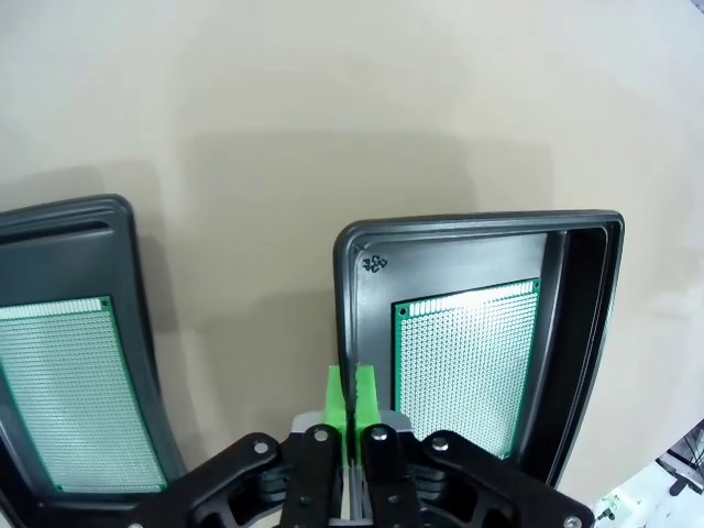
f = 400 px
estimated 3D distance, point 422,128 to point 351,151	40 mm
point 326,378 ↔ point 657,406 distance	410 mm
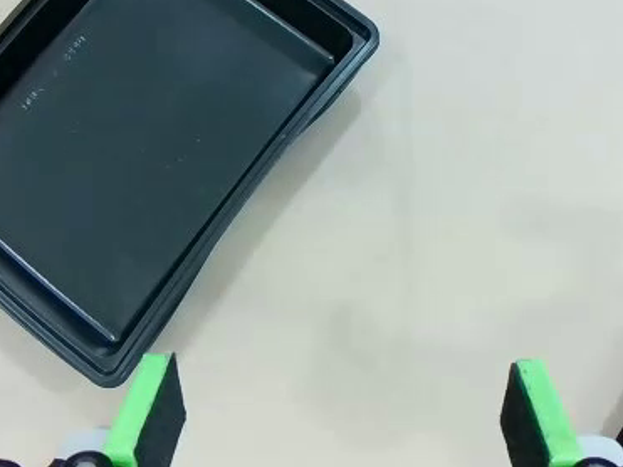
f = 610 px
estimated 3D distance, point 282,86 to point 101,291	123 mm
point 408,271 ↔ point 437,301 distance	19 mm
